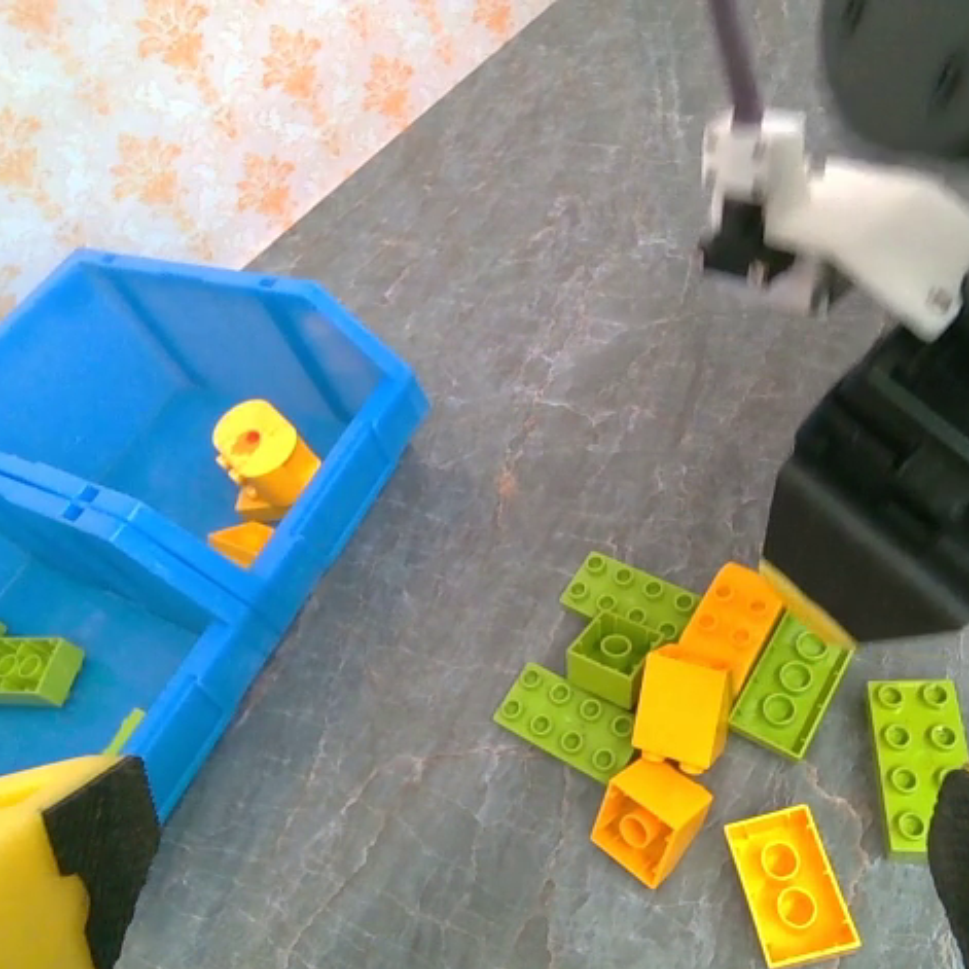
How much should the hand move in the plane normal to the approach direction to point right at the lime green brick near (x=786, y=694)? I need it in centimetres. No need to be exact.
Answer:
10 centimetres right, 15 centimetres down
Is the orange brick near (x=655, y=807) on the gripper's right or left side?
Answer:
right
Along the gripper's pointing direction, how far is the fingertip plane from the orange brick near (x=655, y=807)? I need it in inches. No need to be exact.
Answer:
6 inches
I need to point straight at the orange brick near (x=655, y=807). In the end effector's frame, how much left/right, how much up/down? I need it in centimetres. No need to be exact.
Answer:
4 centimetres right, 17 centimetres down
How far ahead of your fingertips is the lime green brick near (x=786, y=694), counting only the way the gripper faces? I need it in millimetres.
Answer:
199 millimetres
